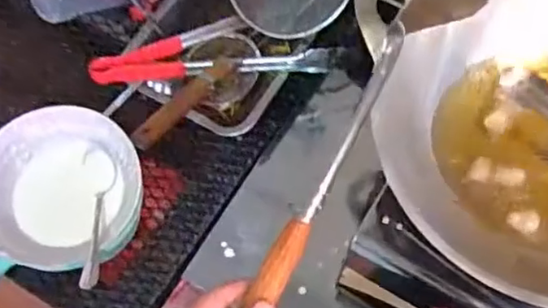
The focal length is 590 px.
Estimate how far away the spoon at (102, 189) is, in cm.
72.1
